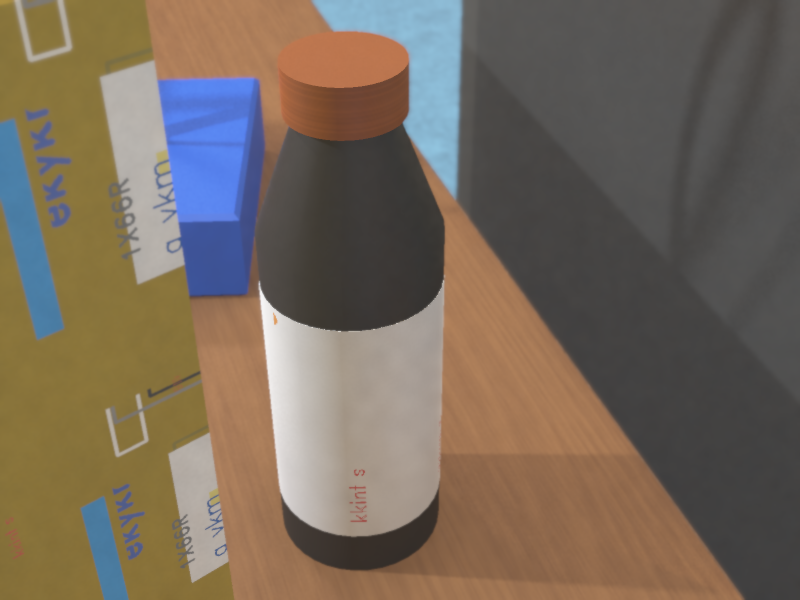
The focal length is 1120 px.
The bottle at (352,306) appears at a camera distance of 26.8 cm.
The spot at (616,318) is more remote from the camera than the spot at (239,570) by 34.6 cm.
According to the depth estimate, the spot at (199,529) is 20.1 cm from the camera.
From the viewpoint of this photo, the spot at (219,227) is 41.2 cm away.
